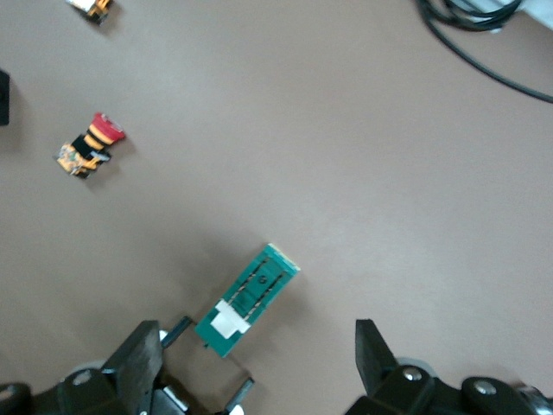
From the camera's viewpoint, the farther of the switch at 246,298 and pixel 173,106 is pixel 173,106.
Seen from the camera, pixel 446,333 lies at a depth of 354 mm.
The distance between the lens and pixel 164,398 is 322 mm.
The camera is separated from pixel 483,28 by 385 mm.
Pixel 484,169 is at a depth of 373 mm.
